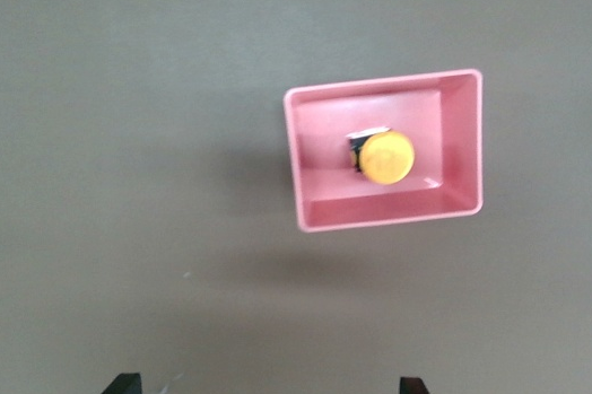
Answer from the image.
<question>If this photo were rotated 180 degrees, would the pink bin at x=434, y=107 end up left of centre?
[A] no
[B] yes</question>
<answer>[B] yes</answer>
<question>Coming at the yellow button at x=386, y=152 from the side opposite the gripper: is that from the right or left in the image?
[A] right
[B] left</question>
<answer>[A] right</answer>
